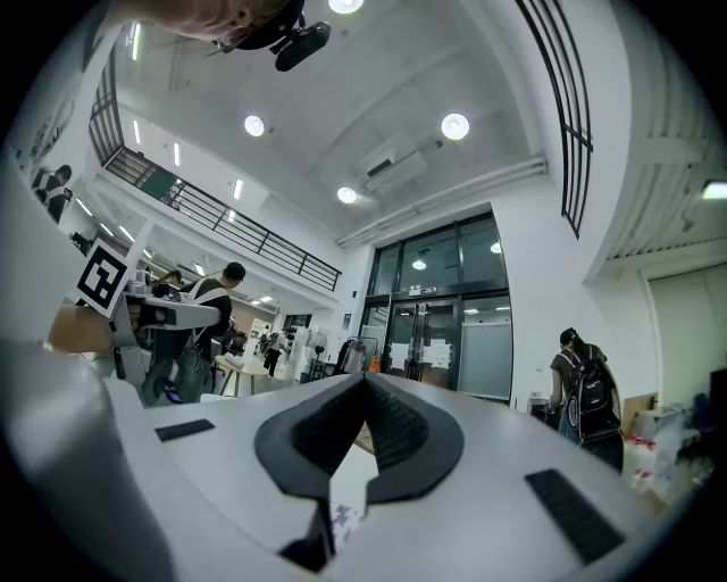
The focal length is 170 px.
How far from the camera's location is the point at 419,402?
0.232ft

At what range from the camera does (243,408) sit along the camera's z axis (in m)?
0.06

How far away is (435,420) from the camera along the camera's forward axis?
60 mm

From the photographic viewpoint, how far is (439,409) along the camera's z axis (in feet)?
0.21

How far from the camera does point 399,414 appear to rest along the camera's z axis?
0.08m

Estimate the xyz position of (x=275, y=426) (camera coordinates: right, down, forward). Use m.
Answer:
(-0.033, 0.053, 0.053)

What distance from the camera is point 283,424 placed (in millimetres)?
56

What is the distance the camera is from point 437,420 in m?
0.06

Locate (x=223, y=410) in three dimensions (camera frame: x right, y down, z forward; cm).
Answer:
(-5.7, 5.0, 5.2)

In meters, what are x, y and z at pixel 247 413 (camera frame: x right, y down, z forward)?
(-0.047, 0.051, 0.056)

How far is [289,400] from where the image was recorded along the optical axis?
68 millimetres

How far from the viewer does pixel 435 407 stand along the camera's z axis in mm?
65
